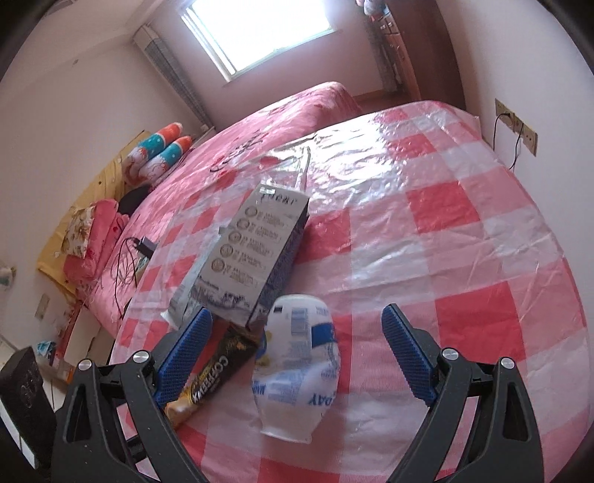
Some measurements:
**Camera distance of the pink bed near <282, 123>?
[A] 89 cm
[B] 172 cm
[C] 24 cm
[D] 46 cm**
A

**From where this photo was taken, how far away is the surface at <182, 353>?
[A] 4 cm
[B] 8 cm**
B

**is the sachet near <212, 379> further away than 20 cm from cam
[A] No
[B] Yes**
A

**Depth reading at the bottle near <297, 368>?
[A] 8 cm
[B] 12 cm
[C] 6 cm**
B

